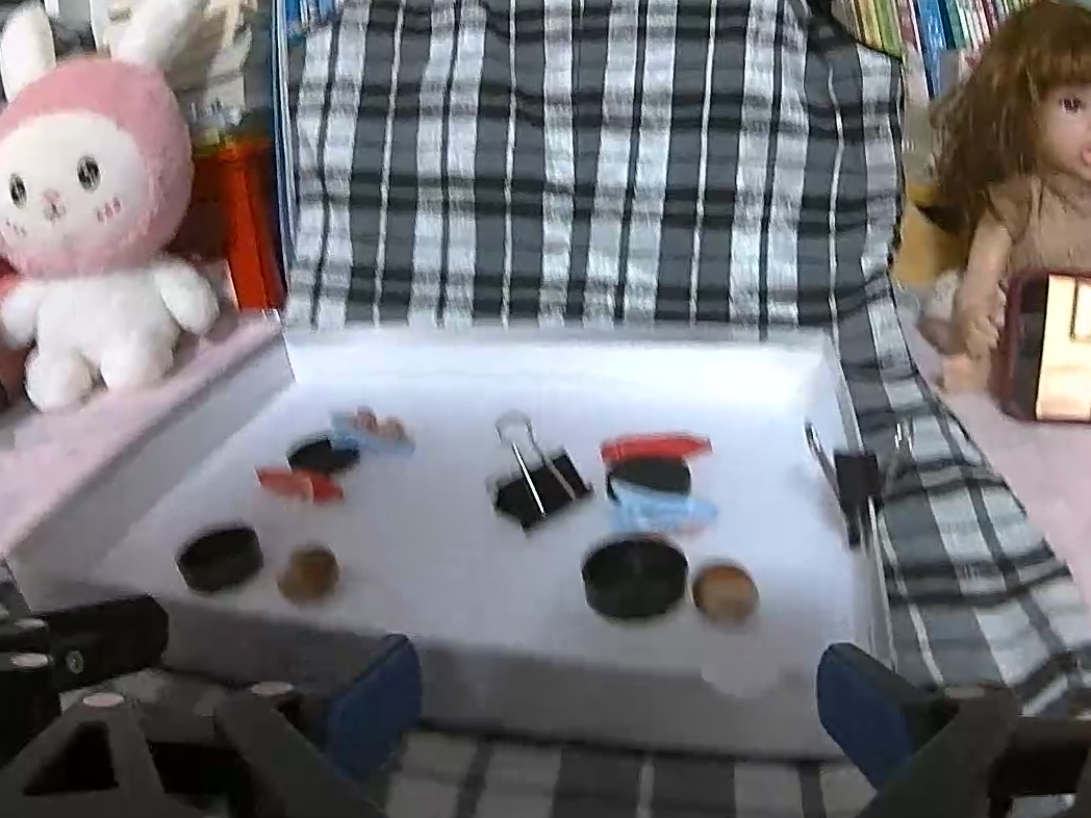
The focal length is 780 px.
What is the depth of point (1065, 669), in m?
0.199
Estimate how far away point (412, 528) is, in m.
0.293
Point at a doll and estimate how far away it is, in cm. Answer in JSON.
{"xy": [1060, 139], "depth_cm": 36.1}
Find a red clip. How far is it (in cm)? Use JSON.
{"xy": [637, 444], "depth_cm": 33.3}
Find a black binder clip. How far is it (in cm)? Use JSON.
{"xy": [852, 473], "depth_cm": 25.6}
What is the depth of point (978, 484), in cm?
29.6
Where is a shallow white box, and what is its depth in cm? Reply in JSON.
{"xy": [492, 609], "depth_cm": 25.2}
